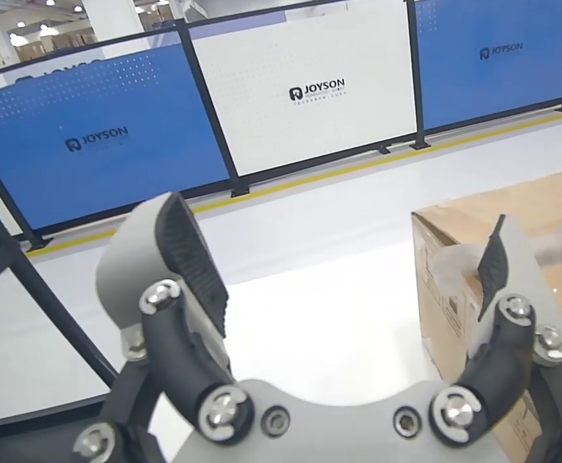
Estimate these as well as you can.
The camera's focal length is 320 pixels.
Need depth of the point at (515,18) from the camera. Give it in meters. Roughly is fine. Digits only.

1.9

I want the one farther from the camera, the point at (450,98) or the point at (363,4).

point at (450,98)

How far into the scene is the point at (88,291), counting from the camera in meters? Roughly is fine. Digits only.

1.8

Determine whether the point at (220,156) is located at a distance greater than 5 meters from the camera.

No.

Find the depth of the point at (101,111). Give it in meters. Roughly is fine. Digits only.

2.2

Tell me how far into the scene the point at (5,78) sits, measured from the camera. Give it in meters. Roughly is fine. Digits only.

2.2

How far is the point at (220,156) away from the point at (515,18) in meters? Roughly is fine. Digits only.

2.5

